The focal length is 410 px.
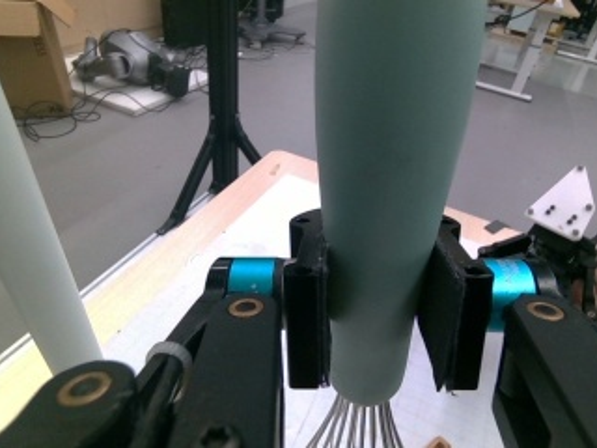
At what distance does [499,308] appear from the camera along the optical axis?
0.249 ft

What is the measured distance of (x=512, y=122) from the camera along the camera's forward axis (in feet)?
8.627

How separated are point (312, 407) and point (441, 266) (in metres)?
0.377

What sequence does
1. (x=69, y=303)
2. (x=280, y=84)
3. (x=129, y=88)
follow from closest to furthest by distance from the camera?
(x=69, y=303)
(x=129, y=88)
(x=280, y=84)

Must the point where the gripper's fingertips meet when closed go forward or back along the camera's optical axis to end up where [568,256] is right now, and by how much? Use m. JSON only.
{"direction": "forward", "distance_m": 0.253}

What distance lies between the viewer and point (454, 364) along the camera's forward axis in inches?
3.06

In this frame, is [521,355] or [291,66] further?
[291,66]

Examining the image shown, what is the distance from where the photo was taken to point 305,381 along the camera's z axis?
83mm

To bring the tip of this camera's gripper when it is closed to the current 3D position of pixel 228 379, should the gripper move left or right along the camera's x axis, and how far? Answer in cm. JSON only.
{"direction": "left", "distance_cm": 2.8}

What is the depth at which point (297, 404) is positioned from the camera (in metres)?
0.417

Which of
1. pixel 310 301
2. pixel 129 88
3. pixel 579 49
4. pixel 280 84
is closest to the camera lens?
pixel 310 301

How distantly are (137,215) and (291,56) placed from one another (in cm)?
212.8

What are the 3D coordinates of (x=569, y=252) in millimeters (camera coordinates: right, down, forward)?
(255, 27, 358)

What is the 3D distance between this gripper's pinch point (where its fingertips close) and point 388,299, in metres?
0.024

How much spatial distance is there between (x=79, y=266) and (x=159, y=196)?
1.394 ft

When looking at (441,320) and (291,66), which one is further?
(291,66)

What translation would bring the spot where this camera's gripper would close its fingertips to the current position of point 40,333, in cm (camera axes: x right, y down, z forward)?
(-10.7, 3.0, 3.3)

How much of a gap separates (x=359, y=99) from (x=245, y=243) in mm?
538

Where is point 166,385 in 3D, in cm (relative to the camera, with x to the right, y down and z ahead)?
(-2.0, 2.4, 6.3)

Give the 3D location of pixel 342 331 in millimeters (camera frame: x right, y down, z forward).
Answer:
(11, 27, 101)

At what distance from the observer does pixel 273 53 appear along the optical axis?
3.205 metres

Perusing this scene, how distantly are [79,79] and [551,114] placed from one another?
10.214 feet

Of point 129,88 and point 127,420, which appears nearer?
point 127,420

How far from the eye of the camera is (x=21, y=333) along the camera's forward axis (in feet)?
3.806

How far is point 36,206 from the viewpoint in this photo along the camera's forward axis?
123mm

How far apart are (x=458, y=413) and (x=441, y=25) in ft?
1.495

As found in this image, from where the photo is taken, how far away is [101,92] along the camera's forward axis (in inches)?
88.78
